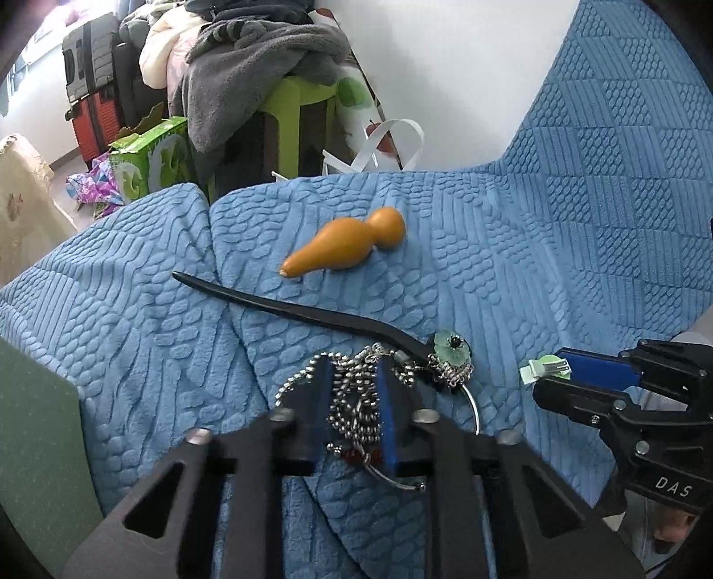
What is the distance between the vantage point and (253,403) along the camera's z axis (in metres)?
0.112

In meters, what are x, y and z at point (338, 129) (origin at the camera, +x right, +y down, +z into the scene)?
(-0.033, -0.385, 0.560)

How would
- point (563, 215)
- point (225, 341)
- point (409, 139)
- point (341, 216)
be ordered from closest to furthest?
point (225, 341)
point (341, 216)
point (563, 215)
point (409, 139)

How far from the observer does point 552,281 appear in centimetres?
20.9

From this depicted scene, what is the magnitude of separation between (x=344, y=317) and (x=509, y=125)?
0.479 metres

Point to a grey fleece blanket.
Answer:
(263,58)

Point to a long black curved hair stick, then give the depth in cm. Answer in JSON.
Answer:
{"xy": [285, 307], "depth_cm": 13.8}

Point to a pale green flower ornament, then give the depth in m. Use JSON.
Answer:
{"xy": [451, 345], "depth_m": 0.136}

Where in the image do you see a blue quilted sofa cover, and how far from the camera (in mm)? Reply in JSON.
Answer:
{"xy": [513, 276], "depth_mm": 203}

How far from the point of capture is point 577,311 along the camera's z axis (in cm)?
18.8

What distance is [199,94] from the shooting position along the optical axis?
0.343 metres

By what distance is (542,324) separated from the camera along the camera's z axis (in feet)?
0.580

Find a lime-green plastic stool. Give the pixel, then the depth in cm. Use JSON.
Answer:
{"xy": [299, 103], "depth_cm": 39.3}

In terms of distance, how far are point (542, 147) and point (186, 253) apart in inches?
15.10

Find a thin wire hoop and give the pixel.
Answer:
(473,403)

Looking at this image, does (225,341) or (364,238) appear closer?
(225,341)

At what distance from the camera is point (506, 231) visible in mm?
242

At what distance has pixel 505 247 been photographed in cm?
22.4

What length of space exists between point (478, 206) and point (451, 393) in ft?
0.651

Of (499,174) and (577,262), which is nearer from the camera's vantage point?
(577,262)

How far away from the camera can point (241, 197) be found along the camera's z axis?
0.187m

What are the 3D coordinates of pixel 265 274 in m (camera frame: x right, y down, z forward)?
(-0.051, -0.011, 0.153)

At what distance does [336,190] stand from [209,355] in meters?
0.155
